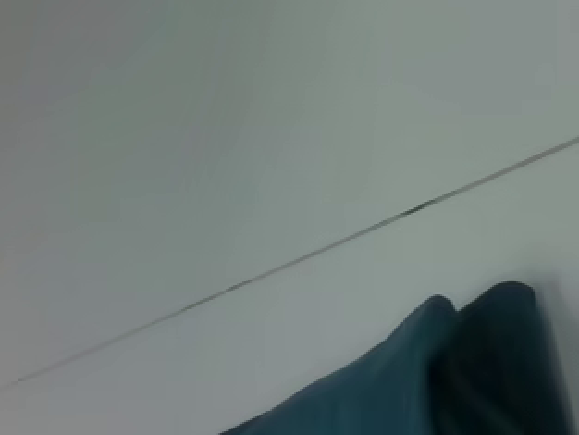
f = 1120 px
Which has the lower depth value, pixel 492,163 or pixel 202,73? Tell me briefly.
From the camera's viewpoint, the closer of pixel 492,163 and pixel 202,73 is pixel 492,163.
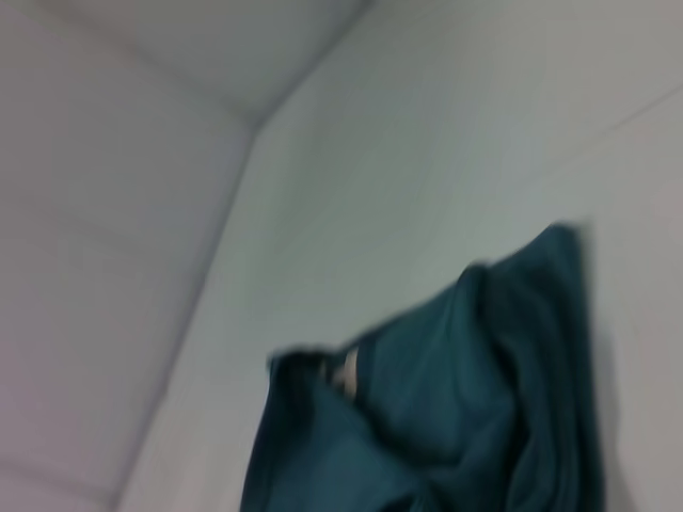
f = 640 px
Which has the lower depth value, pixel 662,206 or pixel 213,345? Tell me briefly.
From the camera's viewpoint, the closer of pixel 662,206 and pixel 213,345 is pixel 662,206.
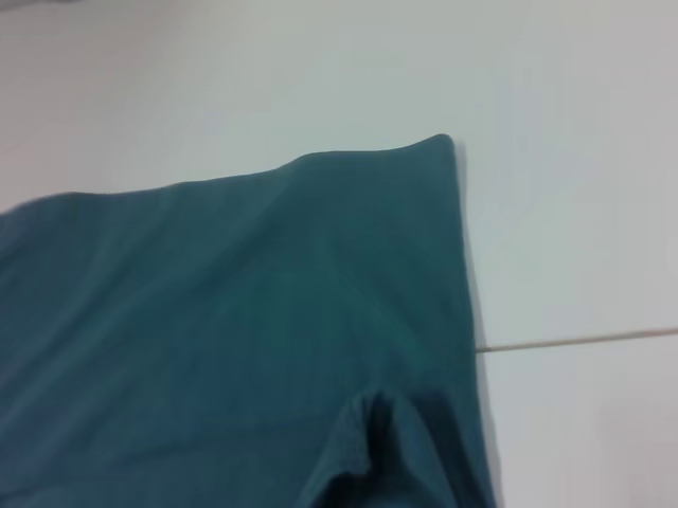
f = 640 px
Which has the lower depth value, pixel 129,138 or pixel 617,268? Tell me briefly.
From the camera's viewpoint, the closer of pixel 129,138 and pixel 617,268 is pixel 617,268.
